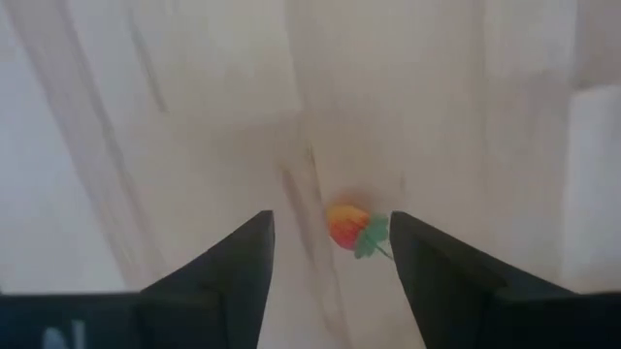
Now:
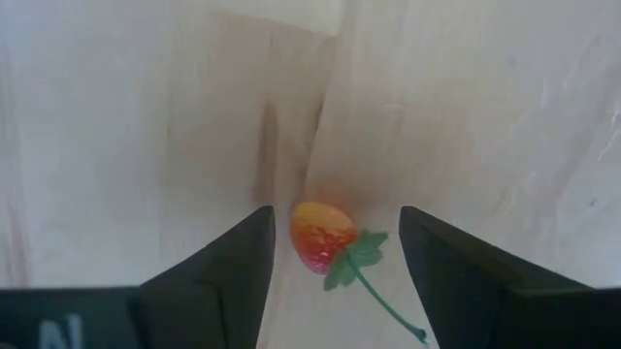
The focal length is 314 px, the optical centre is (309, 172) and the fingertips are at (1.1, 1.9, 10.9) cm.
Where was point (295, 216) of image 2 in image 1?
[328, 217]
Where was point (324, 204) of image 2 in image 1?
[343, 207]
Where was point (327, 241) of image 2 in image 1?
[354, 231]
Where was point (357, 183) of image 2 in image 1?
[358, 189]
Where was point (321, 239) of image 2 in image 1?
[349, 230]
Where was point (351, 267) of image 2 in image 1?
[371, 242]
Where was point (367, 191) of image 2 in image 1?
[368, 192]
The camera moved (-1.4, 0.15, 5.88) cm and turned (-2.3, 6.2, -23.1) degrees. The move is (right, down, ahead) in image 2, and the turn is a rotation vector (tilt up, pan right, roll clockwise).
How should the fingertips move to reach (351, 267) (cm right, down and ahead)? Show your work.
Same point in image 1: (371, 242)
Lens distortion: small
Without the rotation = (371, 242) rotated by (2.3, -6.2, 23.1) degrees = (308, 240)
Shift in x = 308 - 351 = -43 px
Pixels from centre = 308 - 309 = -1 px
Depth = (focal length * move right - pixels from centre * move ahead) / shift = (314 * (-1.4) - (-1) * 5.88) / (-43) = (-439.6 - (-5.88)) / (-43) = -433.72 / (-43) = 10.1 cm
Right of the camera = (x - centre x) * depth / focal length = (351 - 309) * 10.1 / 314 = 1.4 cm
Down from the camera = (y - centre y) * depth / focal length = (267 - 172) * 10.1 / 314 = 3.1 cm
From the fingertips = (right, down, depth) - fingertips = (1.4, 3.1, 10.1) - (1.1, 1.9, 10.9) = (0.3, 1.2, -0.8) cm
Between the fingers? yes
